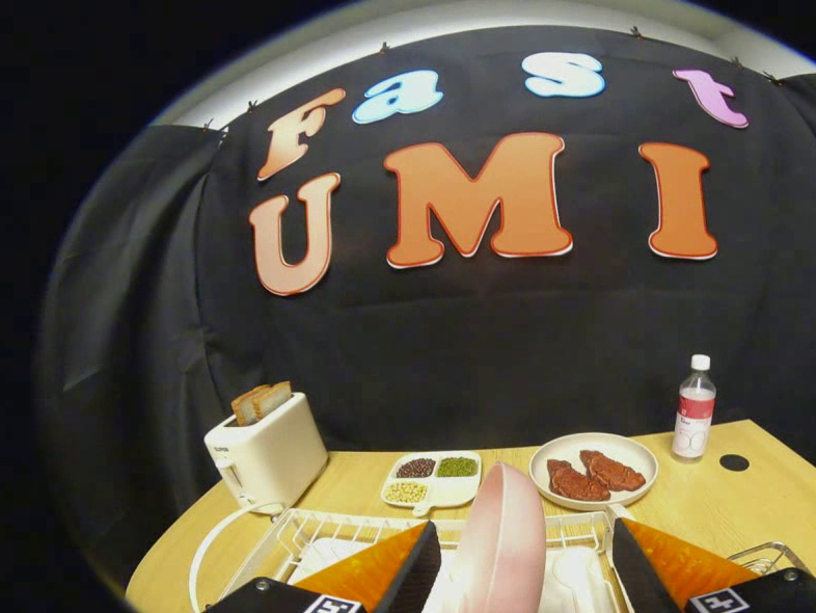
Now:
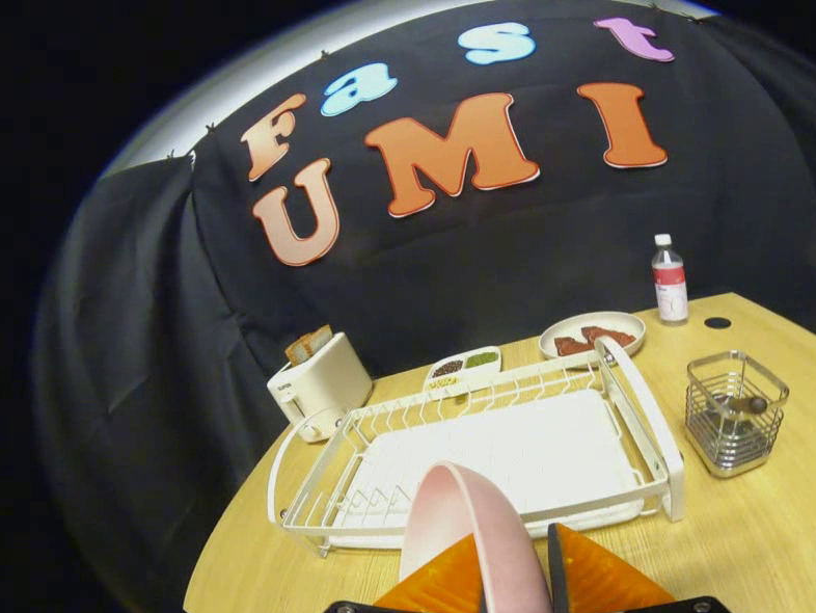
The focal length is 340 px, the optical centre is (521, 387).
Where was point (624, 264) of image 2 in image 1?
[641, 375]
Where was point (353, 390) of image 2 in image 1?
[302, 466]
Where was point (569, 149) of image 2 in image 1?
[611, 221]
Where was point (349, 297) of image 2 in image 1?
[324, 347]
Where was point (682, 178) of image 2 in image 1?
[727, 278]
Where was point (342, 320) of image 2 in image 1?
[311, 372]
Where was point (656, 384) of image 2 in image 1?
hidden
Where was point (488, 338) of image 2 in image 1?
[470, 439]
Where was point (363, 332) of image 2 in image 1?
[331, 394]
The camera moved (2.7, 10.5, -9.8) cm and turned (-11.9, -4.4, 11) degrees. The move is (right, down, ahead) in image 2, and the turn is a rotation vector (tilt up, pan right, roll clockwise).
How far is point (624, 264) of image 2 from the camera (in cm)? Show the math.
In image 1: (641, 375)
Lens distortion: too large to triangulate
Estimated depth ≈ 68.2 cm
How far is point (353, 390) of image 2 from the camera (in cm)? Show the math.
In image 1: (302, 466)
Lens distortion: too large to triangulate
Estimated depth ≈ 59.2 cm
